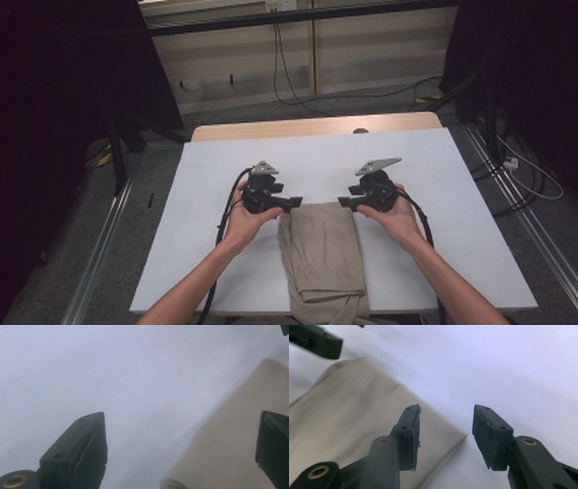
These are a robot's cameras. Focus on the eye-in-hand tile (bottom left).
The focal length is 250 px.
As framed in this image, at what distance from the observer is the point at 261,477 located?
15.9 cm

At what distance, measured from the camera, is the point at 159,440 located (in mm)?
165

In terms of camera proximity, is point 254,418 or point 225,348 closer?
point 254,418

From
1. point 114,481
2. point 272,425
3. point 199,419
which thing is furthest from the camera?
point 199,419

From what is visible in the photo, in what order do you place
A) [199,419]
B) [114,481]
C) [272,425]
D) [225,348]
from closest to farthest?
[272,425] → [114,481] → [199,419] → [225,348]

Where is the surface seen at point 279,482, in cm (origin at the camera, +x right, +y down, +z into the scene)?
(4.8, 2.7, 8.3)

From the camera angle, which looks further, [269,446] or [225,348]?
[225,348]

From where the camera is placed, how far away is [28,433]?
0.16 meters

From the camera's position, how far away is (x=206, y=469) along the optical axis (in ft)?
0.52

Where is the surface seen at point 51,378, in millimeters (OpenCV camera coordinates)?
(-67, -20, 181)

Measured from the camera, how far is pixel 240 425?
17.9cm

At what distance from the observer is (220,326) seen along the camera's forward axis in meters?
0.24

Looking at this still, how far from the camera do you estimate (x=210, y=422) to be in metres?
0.18

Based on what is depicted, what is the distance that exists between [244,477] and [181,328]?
5.68 inches

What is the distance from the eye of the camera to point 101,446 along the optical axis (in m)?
0.10

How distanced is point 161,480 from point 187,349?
120 mm

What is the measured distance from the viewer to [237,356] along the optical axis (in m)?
0.22

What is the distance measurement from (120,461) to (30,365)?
0.324 ft

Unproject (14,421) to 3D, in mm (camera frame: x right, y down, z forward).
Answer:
(-83, 9, 161)

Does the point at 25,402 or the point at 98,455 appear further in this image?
the point at 25,402

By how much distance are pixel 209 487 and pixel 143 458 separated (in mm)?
45

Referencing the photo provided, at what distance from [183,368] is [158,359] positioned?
0.072 ft

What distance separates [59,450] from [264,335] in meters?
0.24
